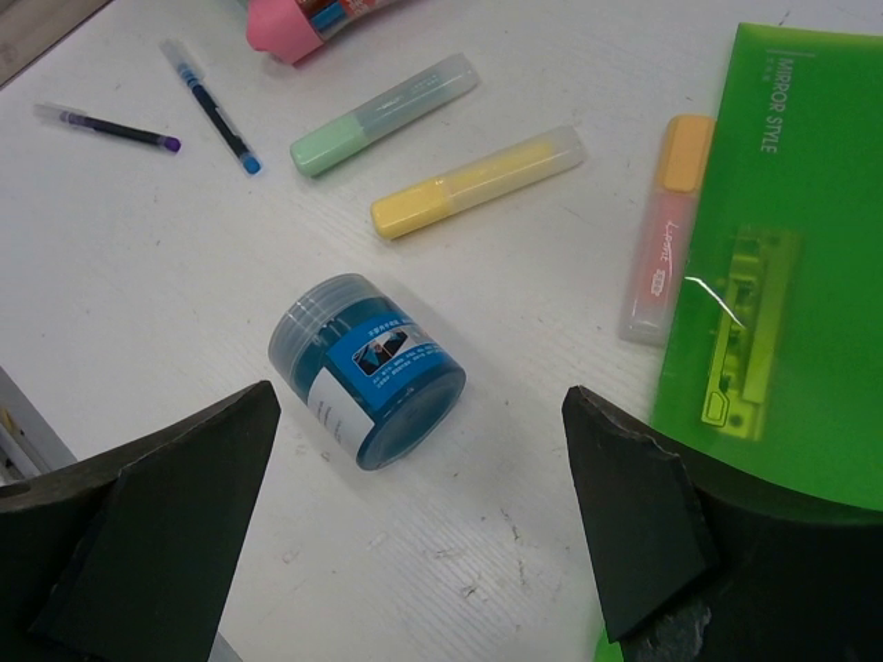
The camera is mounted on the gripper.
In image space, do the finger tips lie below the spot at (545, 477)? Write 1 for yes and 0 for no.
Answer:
0.
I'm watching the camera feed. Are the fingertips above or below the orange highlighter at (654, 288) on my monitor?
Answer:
Below.
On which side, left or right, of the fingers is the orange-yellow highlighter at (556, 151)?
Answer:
Right.
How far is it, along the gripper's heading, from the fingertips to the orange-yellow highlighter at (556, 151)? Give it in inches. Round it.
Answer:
Around 7 inches.
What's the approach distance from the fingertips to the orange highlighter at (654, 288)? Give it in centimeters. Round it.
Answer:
Around 10 centimeters.
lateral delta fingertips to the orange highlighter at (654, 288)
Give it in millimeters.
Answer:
105 millimeters right.
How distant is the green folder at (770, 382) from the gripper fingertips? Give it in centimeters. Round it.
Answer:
Around 17 centimeters.
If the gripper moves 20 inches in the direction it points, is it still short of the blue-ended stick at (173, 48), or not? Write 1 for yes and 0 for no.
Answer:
0
